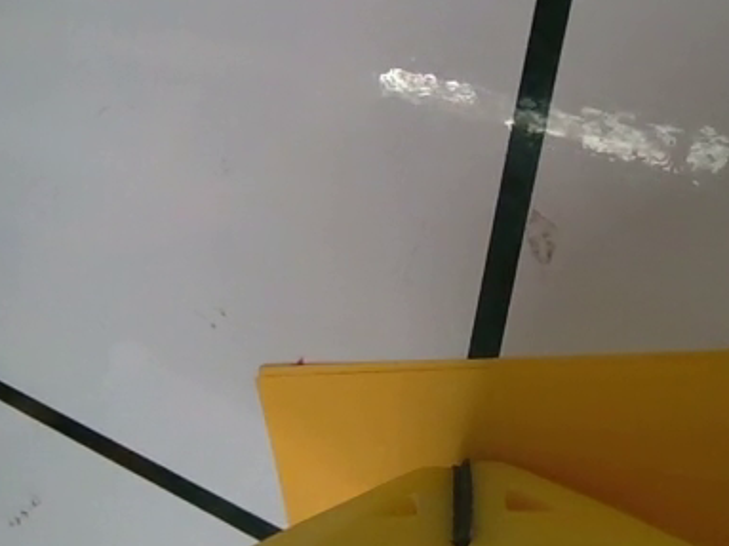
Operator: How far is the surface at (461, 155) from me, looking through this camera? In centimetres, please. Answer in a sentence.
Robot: From where the picture was taken, the surface at (461, 155) is about 8.7 cm away.
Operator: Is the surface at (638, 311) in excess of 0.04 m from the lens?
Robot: yep
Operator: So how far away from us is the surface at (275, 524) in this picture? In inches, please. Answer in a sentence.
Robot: Relative to the camera, the surface at (275, 524) sits at a depth of 4.6 in.
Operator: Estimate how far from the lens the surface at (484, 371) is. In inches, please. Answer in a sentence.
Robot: Measured from the camera, the surface at (484, 371) is 3.5 in away.
